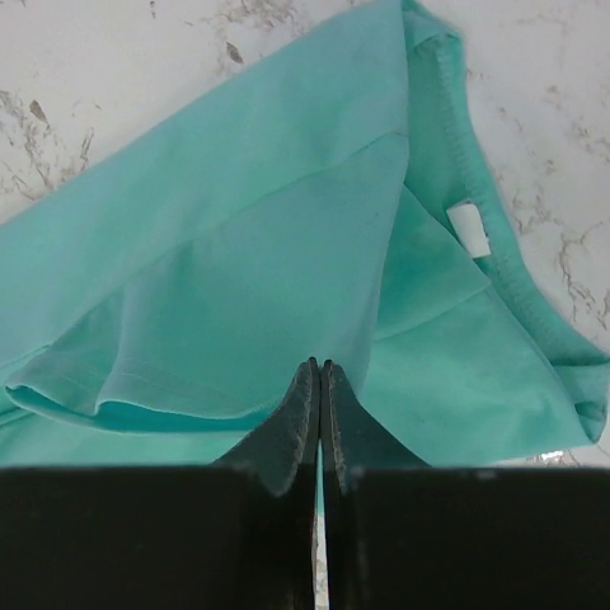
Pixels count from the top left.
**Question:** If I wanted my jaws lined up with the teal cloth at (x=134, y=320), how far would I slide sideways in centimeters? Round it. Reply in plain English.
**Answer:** For the teal cloth: 10 centimeters to the left.

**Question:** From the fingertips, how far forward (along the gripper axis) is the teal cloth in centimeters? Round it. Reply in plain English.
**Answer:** Looks like 8 centimeters.

